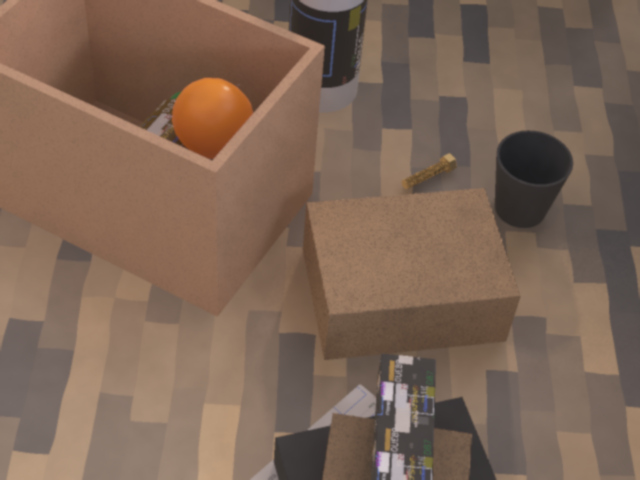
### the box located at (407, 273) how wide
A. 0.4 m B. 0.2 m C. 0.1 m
B. 0.2 m

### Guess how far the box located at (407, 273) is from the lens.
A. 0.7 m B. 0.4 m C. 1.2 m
C. 1.2 m

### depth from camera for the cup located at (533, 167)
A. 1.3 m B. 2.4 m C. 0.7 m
A. 1.3 m

